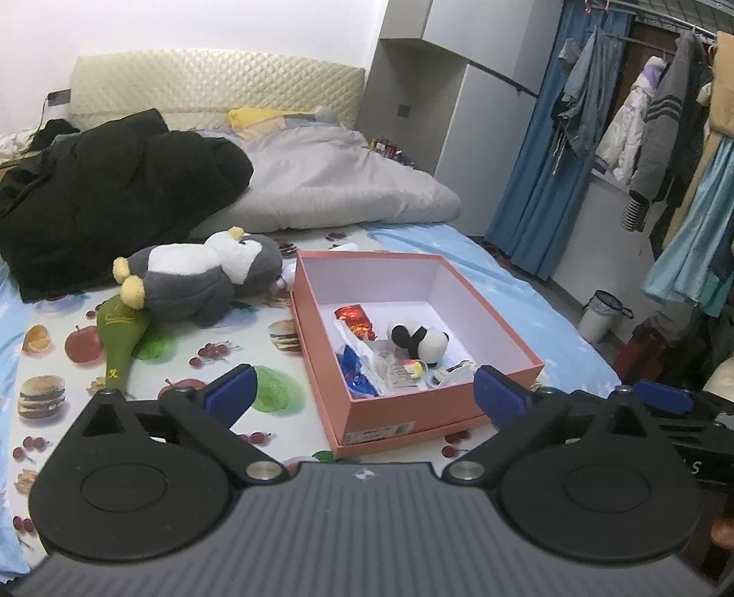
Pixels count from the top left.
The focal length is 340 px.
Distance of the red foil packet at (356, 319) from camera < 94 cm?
Yes.
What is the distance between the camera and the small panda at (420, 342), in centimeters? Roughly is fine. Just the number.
57
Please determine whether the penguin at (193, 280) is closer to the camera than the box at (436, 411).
No.
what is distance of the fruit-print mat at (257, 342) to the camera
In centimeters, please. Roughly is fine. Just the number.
56
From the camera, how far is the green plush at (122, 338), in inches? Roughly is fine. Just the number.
17
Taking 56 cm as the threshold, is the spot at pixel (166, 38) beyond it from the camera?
Yes.
